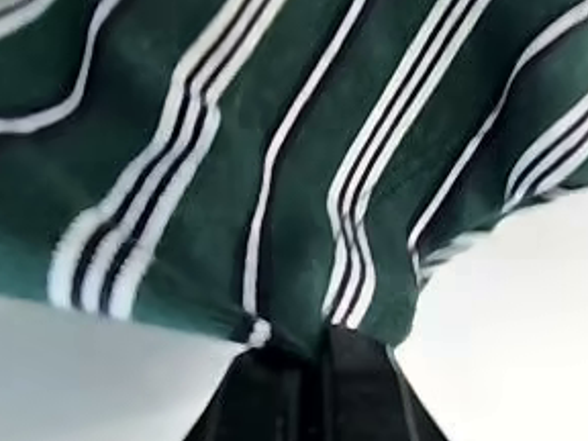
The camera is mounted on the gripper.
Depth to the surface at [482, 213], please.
about 127 mm

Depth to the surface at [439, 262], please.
about 132 mm

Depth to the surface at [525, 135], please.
about 122 mm

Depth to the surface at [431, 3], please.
about 127 mm

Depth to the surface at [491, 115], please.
about 126 mm

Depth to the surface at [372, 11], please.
about 126 mm

